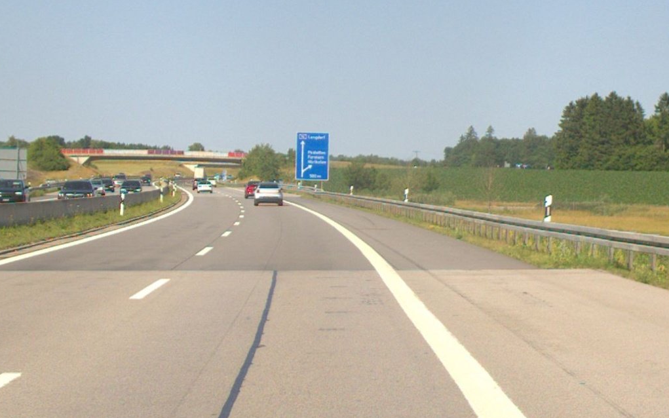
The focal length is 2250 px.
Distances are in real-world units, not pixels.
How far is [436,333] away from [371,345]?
5.92 feet

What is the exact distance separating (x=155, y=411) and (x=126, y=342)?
254 inches

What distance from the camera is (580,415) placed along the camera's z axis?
15.1 m

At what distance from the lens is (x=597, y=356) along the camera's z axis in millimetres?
20017

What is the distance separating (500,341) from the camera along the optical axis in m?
21.9

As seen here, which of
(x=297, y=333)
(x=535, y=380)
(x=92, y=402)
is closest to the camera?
(x=92, y=402)

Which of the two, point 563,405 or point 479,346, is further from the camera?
point 479,346

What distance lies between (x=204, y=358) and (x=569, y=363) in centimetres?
320

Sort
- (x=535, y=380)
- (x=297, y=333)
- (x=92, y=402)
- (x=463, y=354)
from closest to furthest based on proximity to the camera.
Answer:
(x=92, y=402), (x=535, y=380), (x=463, y=354), (x=297, y=333)

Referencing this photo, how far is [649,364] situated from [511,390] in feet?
8.36

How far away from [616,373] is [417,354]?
101 inches

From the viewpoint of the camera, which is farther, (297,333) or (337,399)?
(297,333)

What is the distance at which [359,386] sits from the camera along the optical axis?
17.1m

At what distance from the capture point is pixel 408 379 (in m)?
17.8

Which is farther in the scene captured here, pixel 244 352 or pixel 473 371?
pixel 244 352

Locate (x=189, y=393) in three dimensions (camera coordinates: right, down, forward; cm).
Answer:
(-107, 135, 1661)

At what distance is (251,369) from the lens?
61.5 ft

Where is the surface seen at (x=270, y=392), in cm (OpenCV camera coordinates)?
(-48, 136, 1680)

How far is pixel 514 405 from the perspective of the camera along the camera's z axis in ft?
51.5

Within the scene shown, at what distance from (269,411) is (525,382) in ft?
9.68

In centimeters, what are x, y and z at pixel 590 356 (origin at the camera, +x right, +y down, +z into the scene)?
(231, 132, 2030)

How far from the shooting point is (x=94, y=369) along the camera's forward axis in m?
18.7

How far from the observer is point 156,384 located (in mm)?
17339
